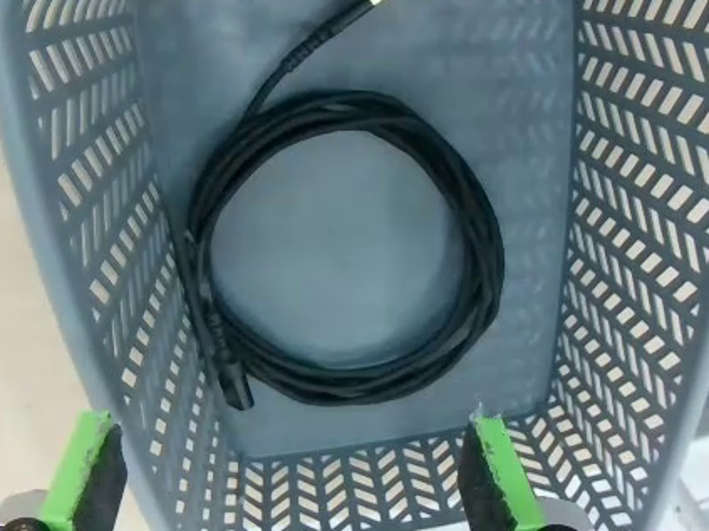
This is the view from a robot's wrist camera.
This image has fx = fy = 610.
ok so the spot at 257,2 and the spot at 17,337, which one is further away from the camera in this shot
Answer in a sentence.
The spot at 17,337 is further away.

The spot at 532,324 is less than 0.77 meters from camera, true? Return a boolean.
True

How far does the camera sit from the spot at 161,501? Use meters. Tell me briefly.
About 0.212 meters from the camera.

